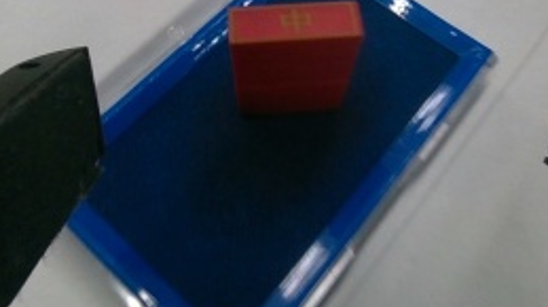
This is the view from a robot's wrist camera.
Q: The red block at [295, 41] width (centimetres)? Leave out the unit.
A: 3.1
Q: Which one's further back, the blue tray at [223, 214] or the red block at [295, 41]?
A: blue tray
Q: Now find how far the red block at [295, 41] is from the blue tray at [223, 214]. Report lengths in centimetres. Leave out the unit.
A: 5.5
